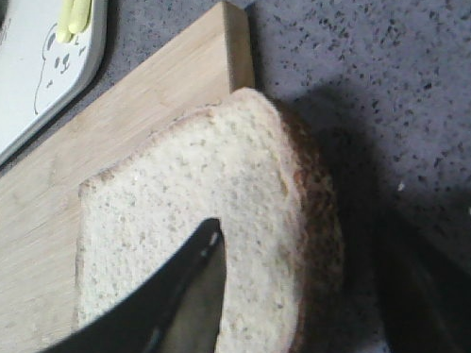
I need to point straight at the bread. How much left/right, how much up/down? left: 2.2 cm, then up: 0.1 cm
Give me the fingertip distance to the cutting board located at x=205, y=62. 12.8 cm
how much further does the gripper need to advance to be level with the bread 4.6 cm
